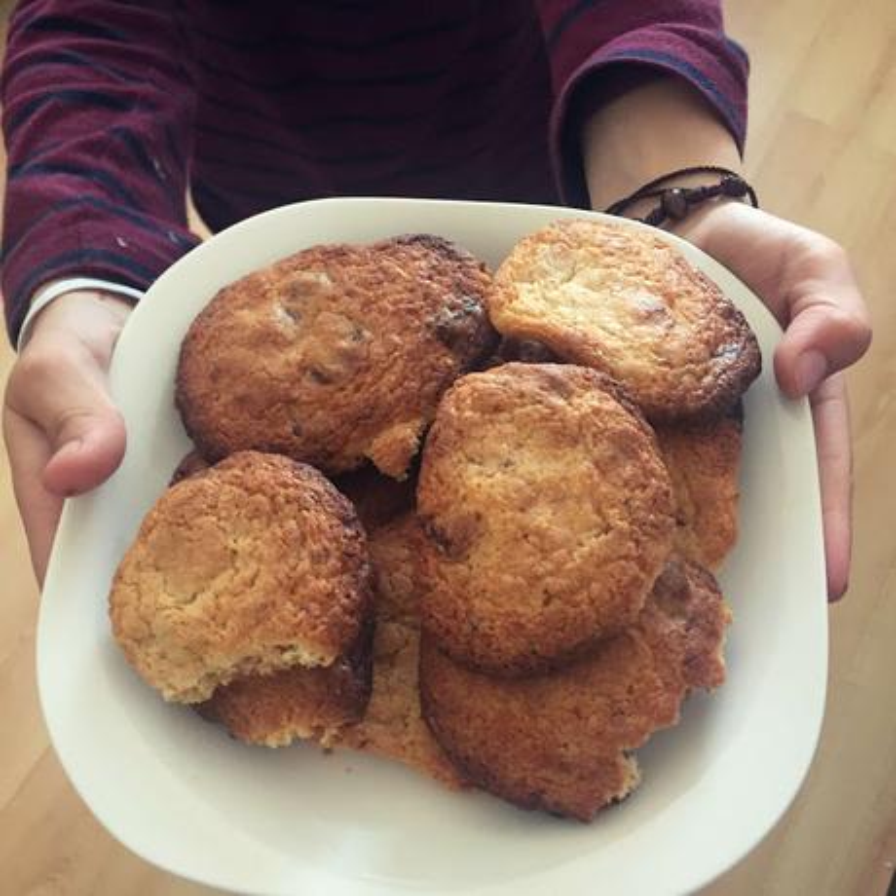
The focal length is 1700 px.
Out of the sweater cuff near (635, 73) and the pile of cookie near (454, 505), which is closer in? Return JSON.
Answer:
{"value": "pile of cookie"}
Are the camera and the golden brown cookie near (336, 353) separated by more than 1000 mm? Return JSON.
Answer:
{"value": false}
the camera and the beaded bracelet more than 270 mm apart? Return JSON.
Answer:
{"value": true}
